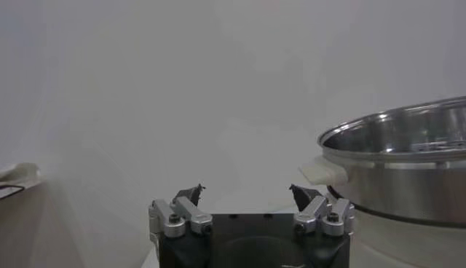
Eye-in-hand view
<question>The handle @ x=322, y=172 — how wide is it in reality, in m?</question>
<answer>0.063 m</answer>
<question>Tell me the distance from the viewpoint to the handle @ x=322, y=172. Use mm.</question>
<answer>317 mm</answer>
